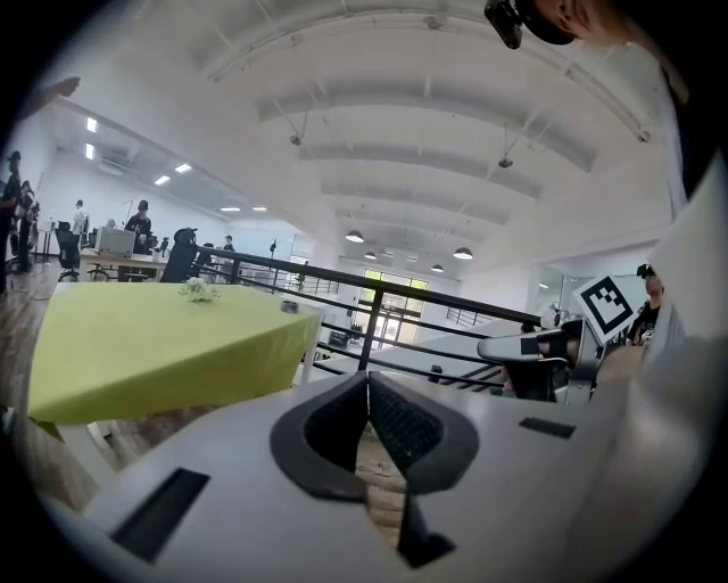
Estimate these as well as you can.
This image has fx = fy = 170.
Please determine whether the spot at (251,161) is closer to the camera than the spot at (272,380).
(A) Yes
(B) No
B

Depth of the spot at (461,369) from the viewer?
(A) 23 ft
(B) 14 ft
(C) 8 ft
C

Which one is less deep in the scene, the spot at (381,272) or the spot at (390,131)?
(A) the spot at (381,272)
(B) the spot at (390,131)
B

Is the distance from the camera to the spot at (356,158) greater than the distance to the spot at (480,150)?
(A) Yes
(B) No
A

What distance is there between the spot at (272,380) and the spot at (461,369)?
(A) 34 ft
(B) 9 ft
(C) 18 ft
B

What distance is there between the spot at (390,131) and the spot at (381,272)?
(A) 18 ft
(B) 38 ft
(C) 8 ft
(D) 4 ft
A

I need the actual distance from the spot at (356,158) to the spot at (251,161), not the on-screen one.
(A) 13 ft
(B) 7 ft
(C) 4 ft
B

